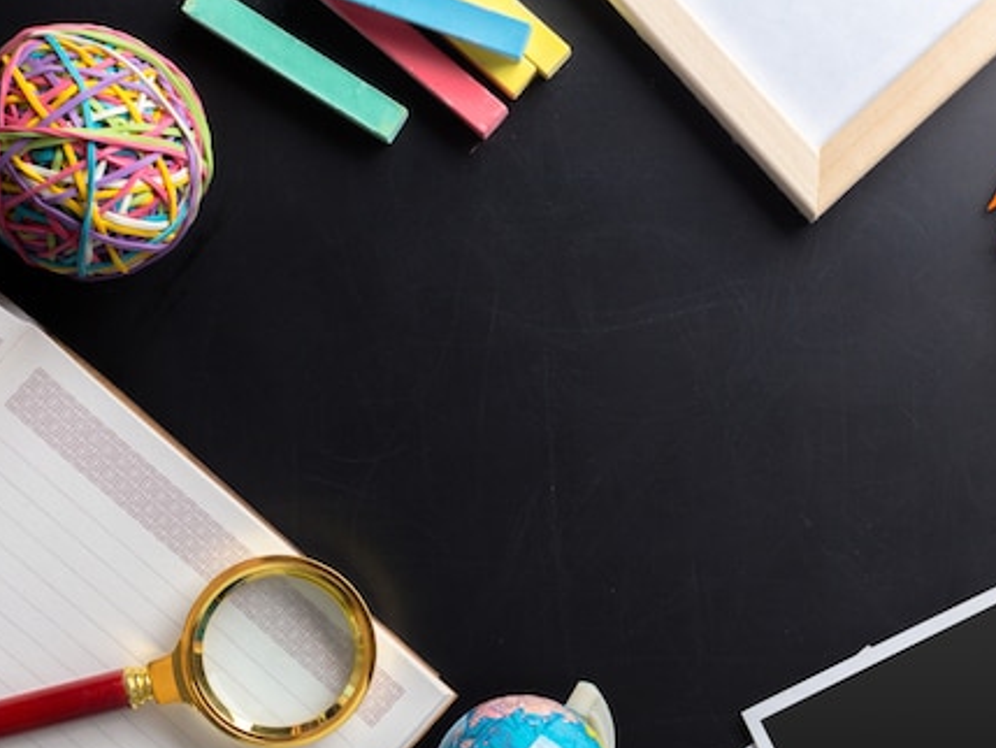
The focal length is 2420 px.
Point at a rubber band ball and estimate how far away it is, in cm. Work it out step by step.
Position in the image: (87, 149)
Edge pixels: (15, 36), (154, 259)
Size in the image = √((154 - 15)² + (259 - 36)²) = 263 px
Physical size ≈ 7.7 cm
Distance = focal length · physical size / size in the image = 2420 · 7.7 / 263 = 70.9 cm
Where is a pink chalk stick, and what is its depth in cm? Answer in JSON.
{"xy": [426, 63], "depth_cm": 78.1}
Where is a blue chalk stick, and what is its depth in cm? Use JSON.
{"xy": [407, 1], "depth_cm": 77.2}
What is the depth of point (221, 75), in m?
0.782
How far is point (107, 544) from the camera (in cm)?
76.3
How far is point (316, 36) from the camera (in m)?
0.785
